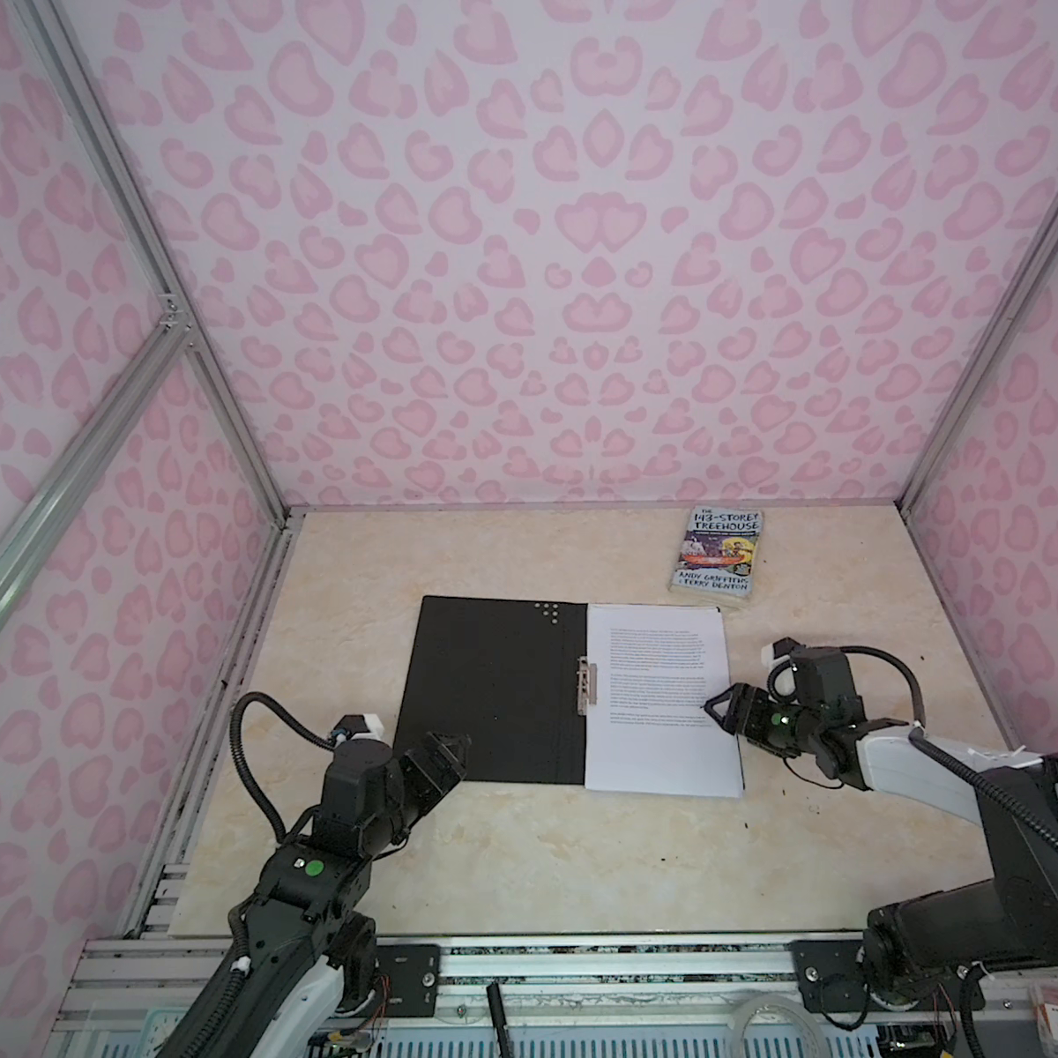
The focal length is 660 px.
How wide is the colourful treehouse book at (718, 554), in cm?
13.9
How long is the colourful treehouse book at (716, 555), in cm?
20.6
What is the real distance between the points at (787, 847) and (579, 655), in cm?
38.6
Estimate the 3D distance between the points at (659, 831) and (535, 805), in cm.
16.5
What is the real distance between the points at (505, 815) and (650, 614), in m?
0.39
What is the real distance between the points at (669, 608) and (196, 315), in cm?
84.0
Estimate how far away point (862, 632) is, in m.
1.06
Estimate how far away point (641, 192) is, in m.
0.87
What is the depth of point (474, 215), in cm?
88.6
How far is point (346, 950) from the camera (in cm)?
64.0
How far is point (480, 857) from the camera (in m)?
0.84
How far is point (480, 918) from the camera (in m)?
0.80
